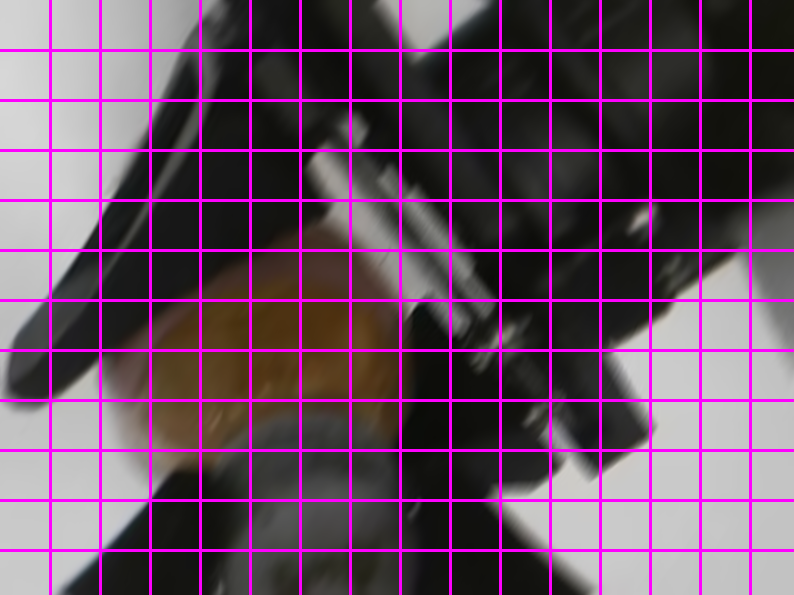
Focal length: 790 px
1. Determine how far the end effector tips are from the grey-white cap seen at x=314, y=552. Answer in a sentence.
The grey-white cap seen at x=314, y=552 sits 0.018 m from the gripper's fingertips.
